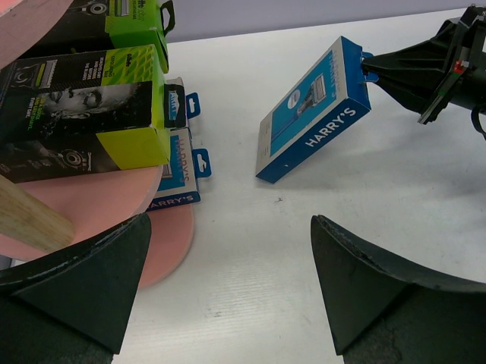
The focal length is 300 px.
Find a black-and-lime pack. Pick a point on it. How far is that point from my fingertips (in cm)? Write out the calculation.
Where the fingertips would meet: at (231, 219), depth ~ 14.9 cm
Black-and-lime pack: at (81, 113), depth ~ 23.2 cm
Forward = object depth - fingertip depth = 23.2 - 14.9 = 8.3 cm
Right of the fingertips ~ -12.0 cm
Down from the fingertips ~ -7.4 cm
Straight-line distance = sqrt(forward**2 + right**2 + down**2) = sqrt(8.3**2 + (-12.0)**2 + (-7.4)**2) = 16.4 cm
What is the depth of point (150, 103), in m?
0.235
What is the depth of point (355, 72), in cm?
32.8
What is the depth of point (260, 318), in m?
0.388
